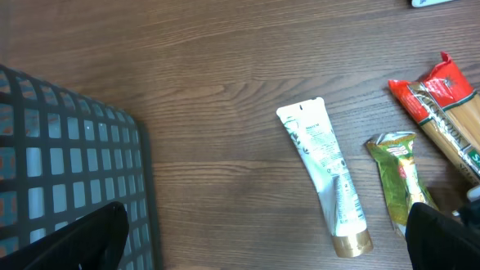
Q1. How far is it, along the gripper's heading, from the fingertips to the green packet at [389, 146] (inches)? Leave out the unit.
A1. 8.1

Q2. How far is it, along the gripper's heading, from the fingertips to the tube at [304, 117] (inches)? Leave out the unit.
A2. 10.5

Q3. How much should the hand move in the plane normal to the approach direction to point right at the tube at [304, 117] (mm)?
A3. 59 right / 84 down

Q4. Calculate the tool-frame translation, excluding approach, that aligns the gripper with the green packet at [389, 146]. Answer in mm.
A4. 155 right / 94 down

